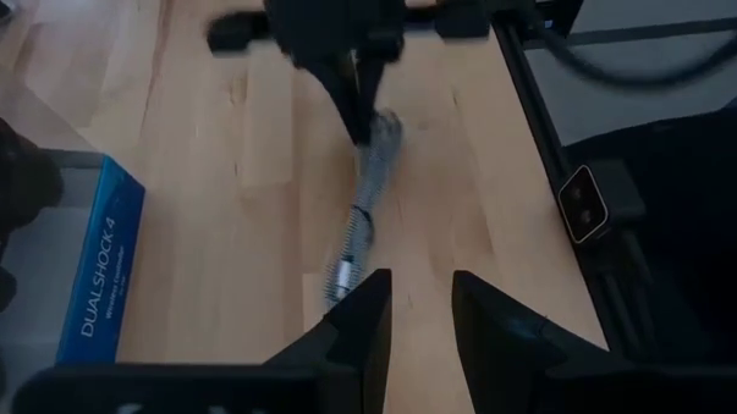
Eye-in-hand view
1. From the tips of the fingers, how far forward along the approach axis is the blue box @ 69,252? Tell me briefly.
About 123 mm along the axis.
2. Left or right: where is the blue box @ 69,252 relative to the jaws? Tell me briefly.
It's left for the blue box @ 69,252.
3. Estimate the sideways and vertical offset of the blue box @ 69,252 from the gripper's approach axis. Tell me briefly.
The gripper should go 209 mm left and 43 mm down.
